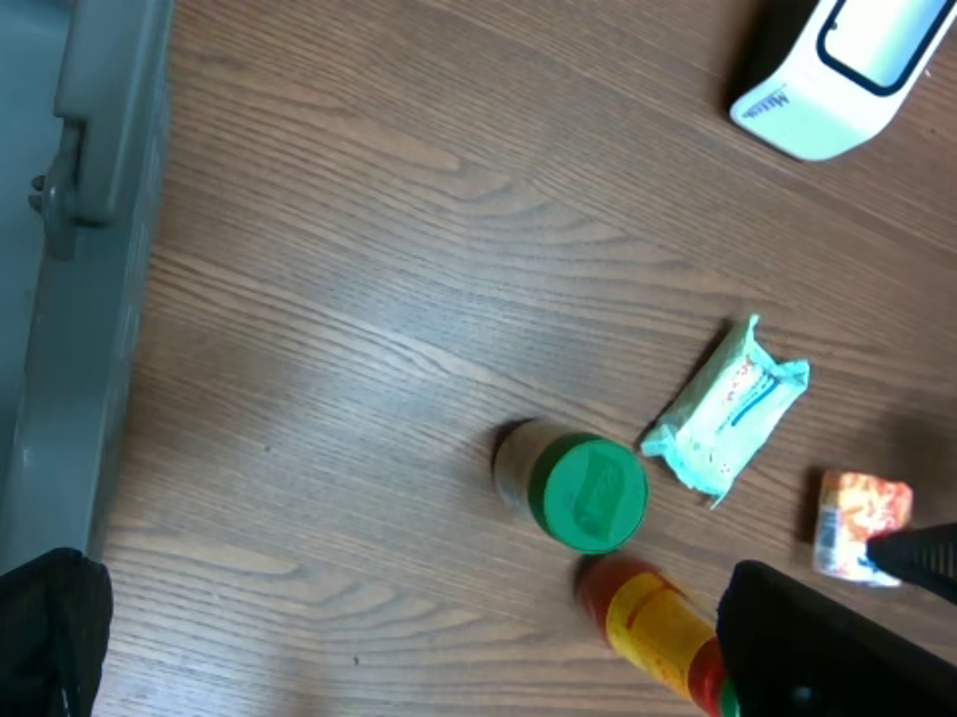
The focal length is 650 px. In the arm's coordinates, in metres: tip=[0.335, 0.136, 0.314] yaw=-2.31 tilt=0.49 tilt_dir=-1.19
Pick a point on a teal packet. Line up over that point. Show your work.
Teal packet: at (714, 427)
Spot straight below the gripper: (289, 401)
Offset right in the image ≈ 0.284 m
Offset up in the image ≈ -0.017 m
Image right, in the arm's axes = (cos(yaw), sin(yaw)) = (cos(-2.31), sin(-2.31)) = (-0.674, -0.739)
Image up, in the arm's axes = (-sin(yaw), cos(yaw)) = (0.739, -0.674)
Move = offset right * image right + offset up * image up = 0.284 * (-0.674, -0.739) + (-0.017) * (0.739, -0.674) = (-0.204, -0.198) m
New position = tip + move = (0.335, 0.136) + (-0.204, -0.198) = (0.131, -0.062) m
Length of the move = sqrt((-0.204)^2 + (-0.198)^2) = 0.284 m
Lined up already (within 0.02 m)? 0.284 >= 0.02, so no
